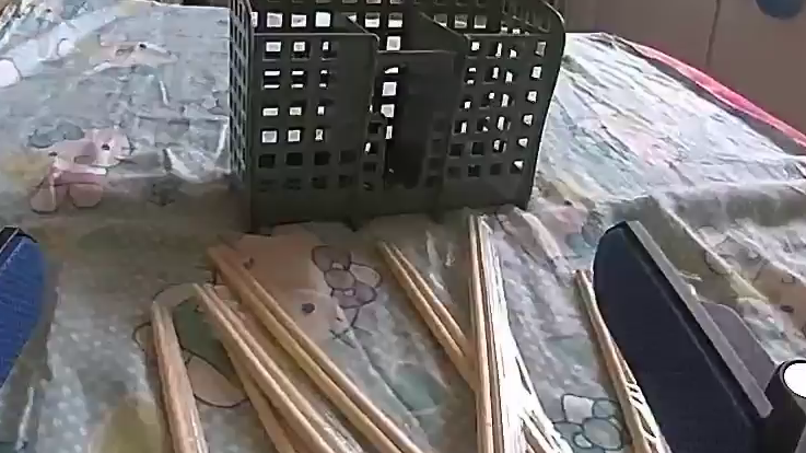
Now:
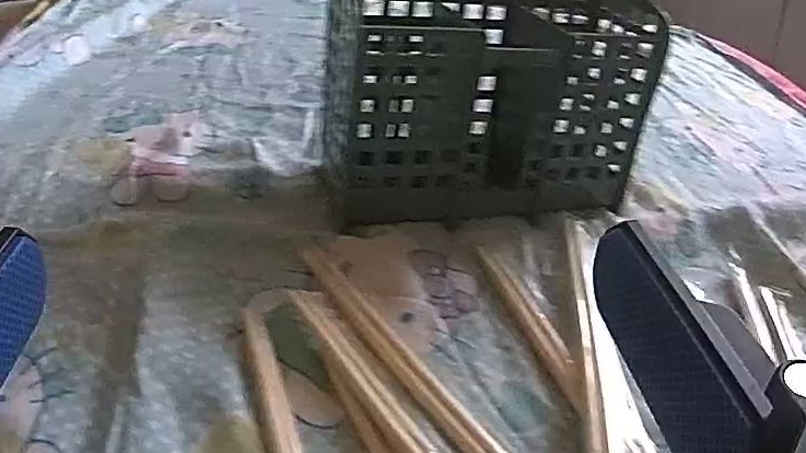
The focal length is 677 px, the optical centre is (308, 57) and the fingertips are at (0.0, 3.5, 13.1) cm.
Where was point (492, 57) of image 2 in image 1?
[389, 61]
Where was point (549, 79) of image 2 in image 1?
[447, 80]
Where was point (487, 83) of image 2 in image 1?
[389, 88]
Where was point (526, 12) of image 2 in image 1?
[424, 18]
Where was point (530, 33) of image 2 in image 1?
[428, 38]
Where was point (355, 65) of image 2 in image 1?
[255, 73]
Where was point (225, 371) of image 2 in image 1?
[130, 358]
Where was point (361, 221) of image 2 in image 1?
[268, 222]
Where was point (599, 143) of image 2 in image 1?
[500, 140]
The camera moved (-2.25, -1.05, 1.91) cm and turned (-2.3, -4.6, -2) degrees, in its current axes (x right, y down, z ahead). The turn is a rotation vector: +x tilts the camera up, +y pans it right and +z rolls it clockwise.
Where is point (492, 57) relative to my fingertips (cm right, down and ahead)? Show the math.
Same point in image 1: (389, 61)
Lens distortion: too large to triangulate
Depth by eye ≈ 30.8 cm
Right of the camera ≈ 8.6 cm
Down from the camera ≈ 0.0 cm
From the fingertips = (right, down, depth) − fingertips = (8.6, 0.0, 30.8) − (0.0, 3.5, 13.1) = (8.6, -3.5, 17.7) cm
If I closed now, would that point be between the fingertips? no
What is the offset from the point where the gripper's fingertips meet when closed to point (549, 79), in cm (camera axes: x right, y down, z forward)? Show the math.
Same point in image 1: (447, 80)
Lens distortion: too large to triangulate
Depth by eye ≈ 31.9 cm
Right of the camera ≈ 11.9 cm
Down from the camera ≈ 1.1 cm
From the fingertips = (right, down, depth) − fingertips = (11.9, 1.1, 31.9) − (0.0, 3.5, 13.1) = (11.9, -2.4, 18.8) cm
If I closed now, would that point be between the fingertips? no
